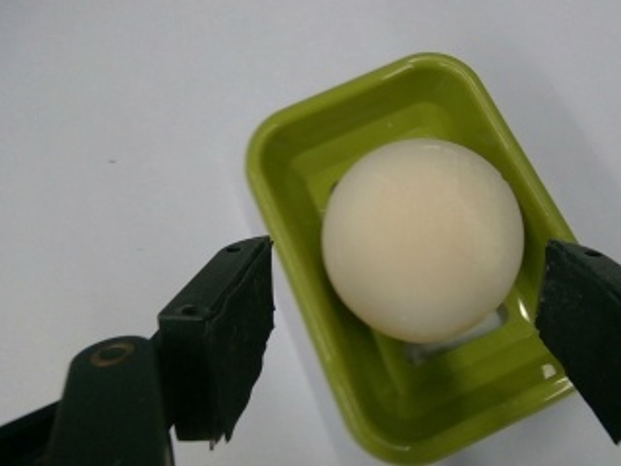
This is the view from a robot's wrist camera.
### If arms enter from the left and right edges of the photo and the nearer arm always does the grasp, should the right arm take the green soap dish at (420, 408)?
yes

### If you counted objects on each side of the photo's vertical midline, which side's count, right or left, would include the cream round soap at (424, 237)?
right

